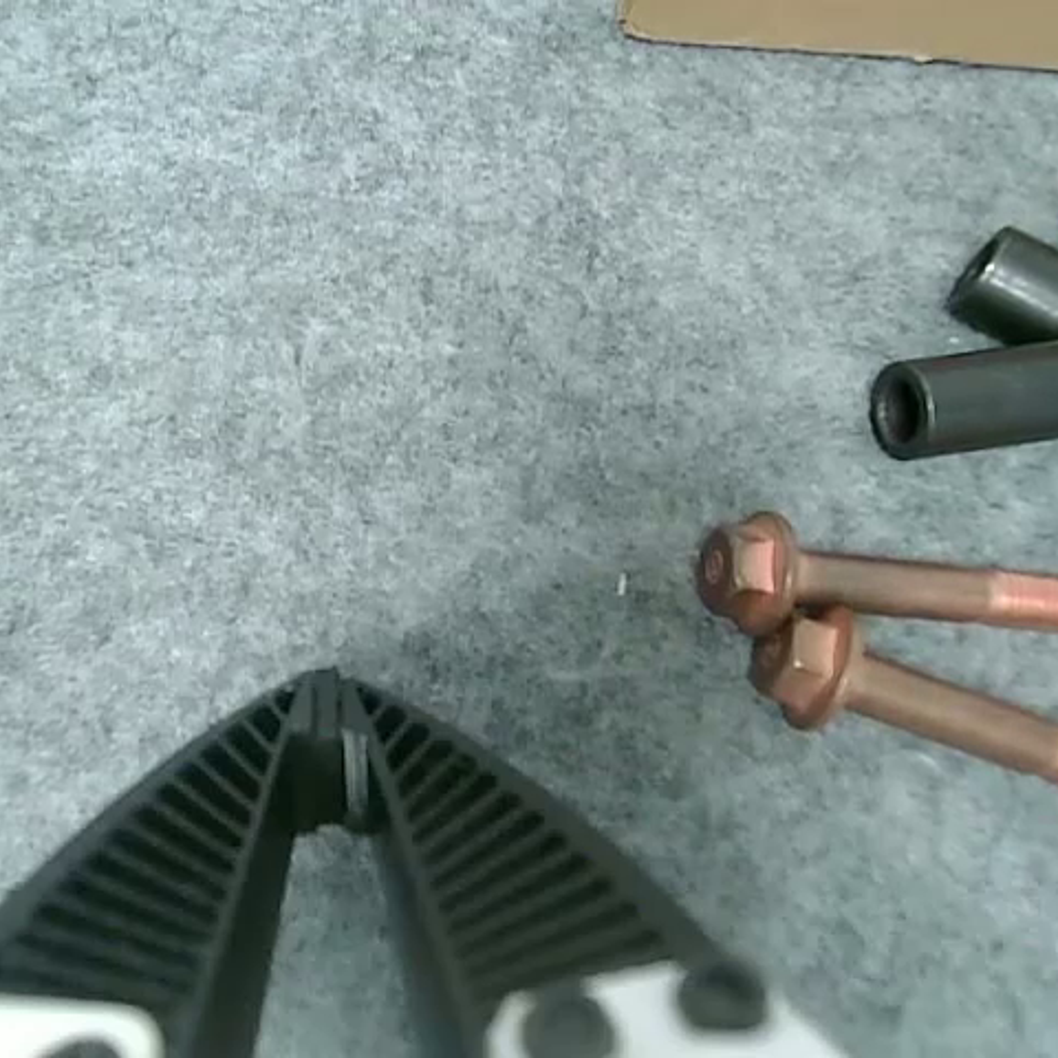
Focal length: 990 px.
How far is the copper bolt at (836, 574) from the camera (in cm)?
16.4
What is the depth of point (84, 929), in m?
0.085
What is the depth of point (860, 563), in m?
0.165
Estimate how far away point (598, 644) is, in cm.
16.8
